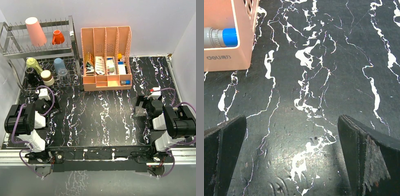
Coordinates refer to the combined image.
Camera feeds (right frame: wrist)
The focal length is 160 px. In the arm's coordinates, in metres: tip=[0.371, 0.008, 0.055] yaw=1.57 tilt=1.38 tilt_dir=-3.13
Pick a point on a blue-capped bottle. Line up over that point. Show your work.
Blue-capped bottle: at (216, 36)
Where the gripper would land: (295, 131)
Gap right in the image ≈ -0.109 m
Gap up in the image ≈ 0.129 m
Image right, in the arm's axes = (cos(yaw), sin(yaw)) = (cos(1.57), sin(1.57)) = (0.001, 1.000)
Image up, in the arm's axes = (-sin(yaw), cos(yaw)) = (-1.000, 0.001)
Move = gap right * image right + gap up * image up = -0.109 * (0.001, 1.000) + 0.129 * (-1.000, 0.001) = (-0.129, -0.109) m
Goal = tip + move = (0.371, 0.008) + (-0.129, -0.109) = (0.242, -0.101) m
Length of the move = sqrt((-0.129)^2 + (-0.109)^2) = 0.169 m
Lined up before the move (within 0.02 m)? 0.169 >= 0.02, so no
